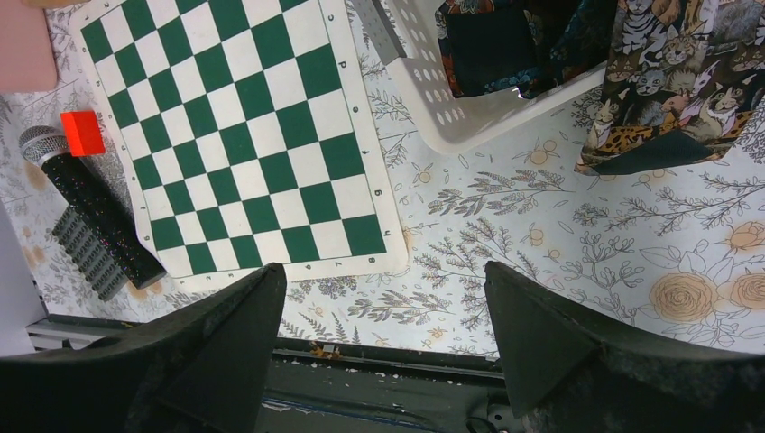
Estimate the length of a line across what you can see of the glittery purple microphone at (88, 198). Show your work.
Real size ≈ 22.7 cm
Endpoints: (29, 129), (158, 279)
Size in the image = √((158 − 29)² + (279 − 129)²) = 198 px
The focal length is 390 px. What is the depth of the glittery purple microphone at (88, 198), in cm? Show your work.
Depth = focal length × real size ÷ size in the image = 390 × 22.7 ÷ 198 = 44.7 cm
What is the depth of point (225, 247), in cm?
43.9
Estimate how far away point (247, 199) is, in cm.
40.4
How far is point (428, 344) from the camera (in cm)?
37.1
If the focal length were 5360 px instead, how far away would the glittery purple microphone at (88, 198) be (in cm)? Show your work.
Depth = focal length × real size ÷ size in the image = 5360 × 22.7 ÷ 198 = 614.5 cm
